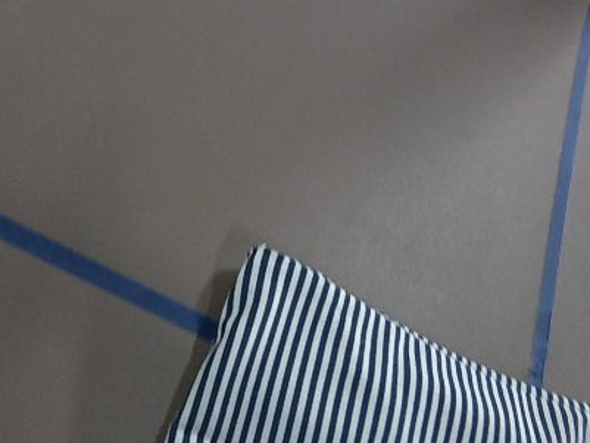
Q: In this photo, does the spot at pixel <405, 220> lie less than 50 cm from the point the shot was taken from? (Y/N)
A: Y
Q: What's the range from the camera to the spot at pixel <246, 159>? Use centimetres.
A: 35.5 cm
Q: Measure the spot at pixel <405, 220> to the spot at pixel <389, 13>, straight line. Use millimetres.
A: 142 mm
